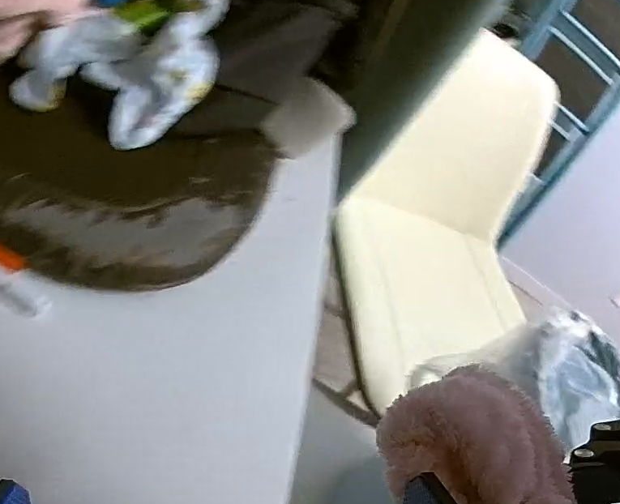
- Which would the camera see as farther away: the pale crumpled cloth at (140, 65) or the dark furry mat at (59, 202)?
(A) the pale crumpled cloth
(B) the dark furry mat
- A
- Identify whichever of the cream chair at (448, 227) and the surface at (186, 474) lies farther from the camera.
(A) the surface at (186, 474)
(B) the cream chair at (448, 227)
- B
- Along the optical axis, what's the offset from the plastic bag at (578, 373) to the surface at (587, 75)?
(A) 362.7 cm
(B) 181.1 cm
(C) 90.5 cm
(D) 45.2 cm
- C
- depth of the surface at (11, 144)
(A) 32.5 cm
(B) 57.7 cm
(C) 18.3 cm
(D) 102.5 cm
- A
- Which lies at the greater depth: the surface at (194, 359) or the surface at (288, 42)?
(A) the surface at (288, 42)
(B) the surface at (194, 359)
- A
